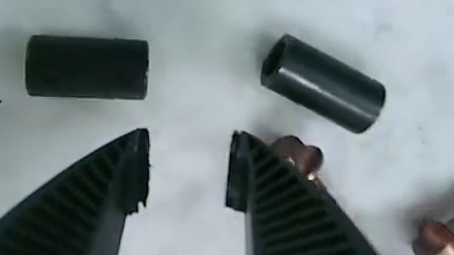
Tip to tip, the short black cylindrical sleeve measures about 3.4cm.
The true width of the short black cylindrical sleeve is 1.7cm.
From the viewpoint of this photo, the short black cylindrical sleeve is 14.3cm away.
